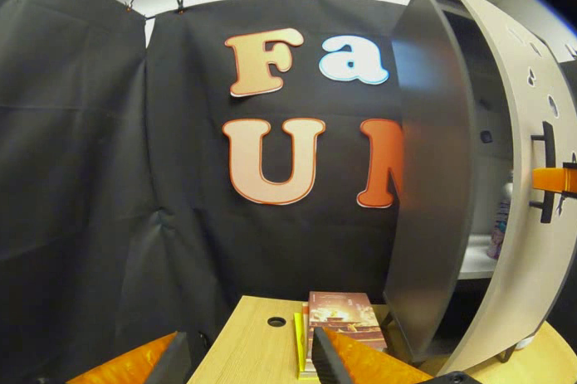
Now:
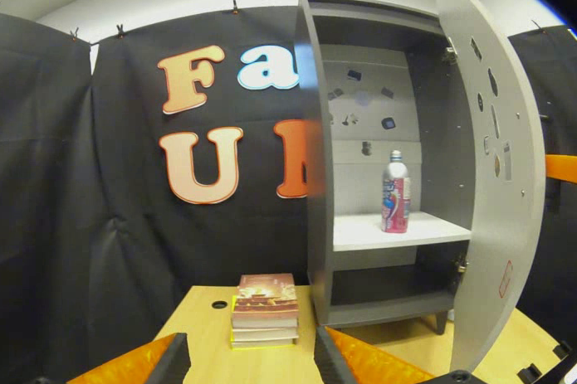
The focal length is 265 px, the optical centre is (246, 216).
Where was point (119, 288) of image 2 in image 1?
[156, 291]
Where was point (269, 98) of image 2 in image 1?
[355, 92]
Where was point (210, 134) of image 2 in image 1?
[286, 125]
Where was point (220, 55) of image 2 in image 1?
[299, 39]
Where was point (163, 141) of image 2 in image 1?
[228, 127]
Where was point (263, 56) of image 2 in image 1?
[347, 46]
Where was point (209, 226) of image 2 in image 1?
[273, 230]
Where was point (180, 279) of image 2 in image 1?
[228, 285]
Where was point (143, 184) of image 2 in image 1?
[197, 174]
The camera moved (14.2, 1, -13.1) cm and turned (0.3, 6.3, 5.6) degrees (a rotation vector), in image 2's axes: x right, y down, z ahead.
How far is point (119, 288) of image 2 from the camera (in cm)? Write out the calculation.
Match in image 1: (156, 291)
Lens distortion: too large to triangulate
Estimated depth ≈ 96.8 cm
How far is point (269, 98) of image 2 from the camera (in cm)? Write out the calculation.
Match in image 1: (355, 92)
Lens distortion: too large to triangulate
Estimated depth ≈ 90.8 cm
